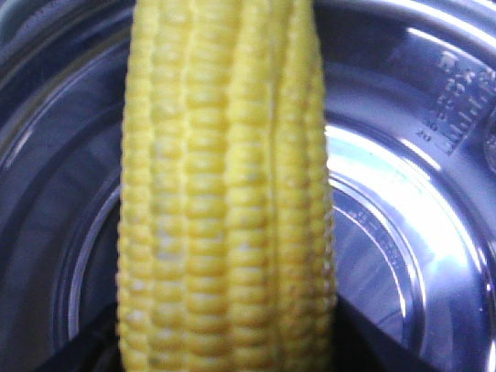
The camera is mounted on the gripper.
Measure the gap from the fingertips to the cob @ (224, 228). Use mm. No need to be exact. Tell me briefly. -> 48 mm, roughly.
